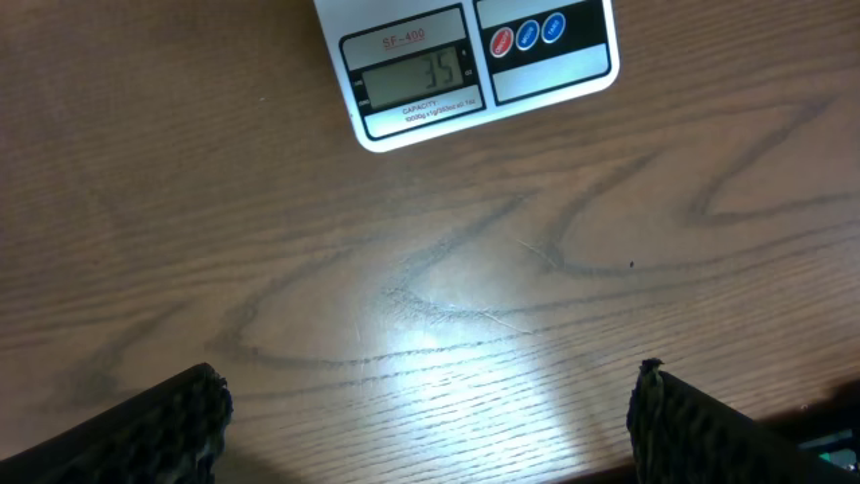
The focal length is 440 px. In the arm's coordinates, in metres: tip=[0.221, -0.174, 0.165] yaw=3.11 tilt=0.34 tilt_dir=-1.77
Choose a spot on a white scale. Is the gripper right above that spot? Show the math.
White scale: at (449, 65)
Spot straight below the gripper: (414, 262)
Error right in the image ≈ 0.018 m
Error up in the image ≈ 0.111 m
Image right, in the arm's axes = (cos(yaw), sin(yaw)) = (cos(3.11), sin(3.11)) = (-1.000, 0.032)
Image up, in the arm's axes = (-sin(yaw), cos(yaw)) = (-0.032, -1.000)
Move = error right · image right + error up · image up = 0.018 · (-1.000, 0.032) + 0.111 · (-0.032, -1.000) = (-0.022, -0.110) m
New position = tip + move = (0.221, -0.174) + (-0.022, -0.110) = (0.199, -0.284) m
Length of the move = √((-0.022)² + (-0.110)²) = 0.112 m
Lined up (within 0.02 m)? 0.112 ≥ 0.02, so no
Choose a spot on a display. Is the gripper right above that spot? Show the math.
Display: at (425, 74)
Spot straight below the gripper: (414, 262)
Error right in the image ≈ 0.005 m
Error up in the image ≈ 0.105 m
Image right, in the arm's axes = (cos(yaw), sin(yaw)) = (cos(3.11), sin(3.11)) = (-1.000, 0.032)
Image up, in the arm's axes = (-sin(yaw), cos(yaw)) = (-0.032, -1.000)
Move = error right · image right + error up · image up = 0.005 · (-1.000, 0.032) + 0.105 · (-0.032, -1.000) = (-0.008, -0.105) m
New position = tip + move = (0.221, -0.174) + (-0.008, -0.105) = (0.213, -0.279) m
Length of the move = √((-0.008)² + (-0.105)²) = 0.105 m
Lined up (within 0.02 m)? 0.105 ≥ 0.02, so no
